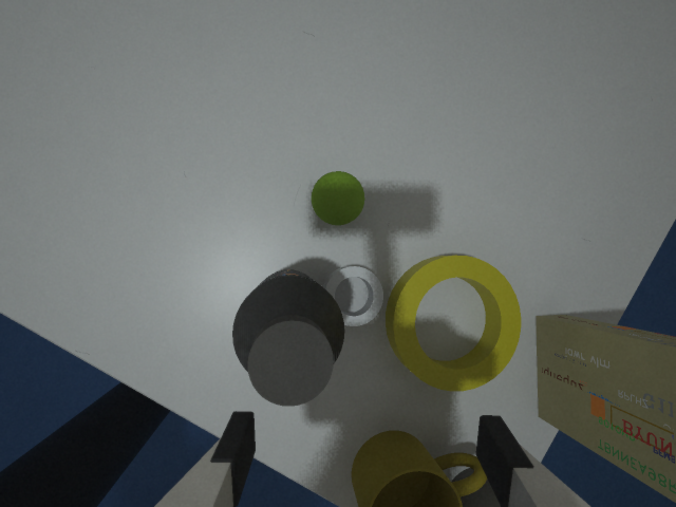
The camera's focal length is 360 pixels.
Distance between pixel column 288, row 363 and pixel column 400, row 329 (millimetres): 177
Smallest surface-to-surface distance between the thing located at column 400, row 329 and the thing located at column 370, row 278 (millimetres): 10
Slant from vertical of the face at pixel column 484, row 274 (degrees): 90
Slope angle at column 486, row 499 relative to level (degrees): 88
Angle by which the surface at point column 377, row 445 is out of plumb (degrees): 1
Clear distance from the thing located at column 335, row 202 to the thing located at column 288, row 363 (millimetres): 44
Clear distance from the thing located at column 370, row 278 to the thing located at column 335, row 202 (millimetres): 34
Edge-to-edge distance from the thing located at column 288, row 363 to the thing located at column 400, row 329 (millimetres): 57
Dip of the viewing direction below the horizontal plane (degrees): 82
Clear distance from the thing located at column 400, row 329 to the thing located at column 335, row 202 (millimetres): 66
